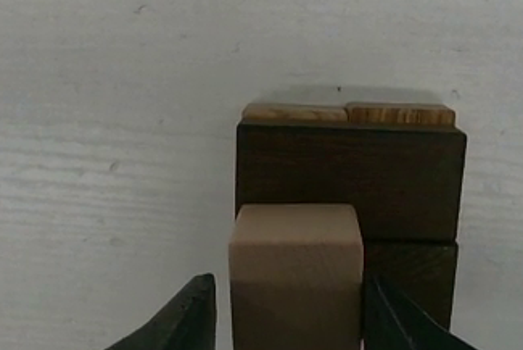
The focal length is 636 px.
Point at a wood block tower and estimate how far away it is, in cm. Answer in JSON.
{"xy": [351, 178], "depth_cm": 16.3}
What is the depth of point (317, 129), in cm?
16.1
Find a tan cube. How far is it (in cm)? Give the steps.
Pixel: (295, 282)
Edges: (230, 282), (361, 282)
Span in pixels = 361 − 230 = 131 px
Physical span ≈ 3.0 cm
Distance from the camera = focal length × physical span ÷ span in pixels = 636 × 3.0 ÷ 131 = 14.6 cm
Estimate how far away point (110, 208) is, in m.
0.197
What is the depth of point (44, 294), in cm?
20.5
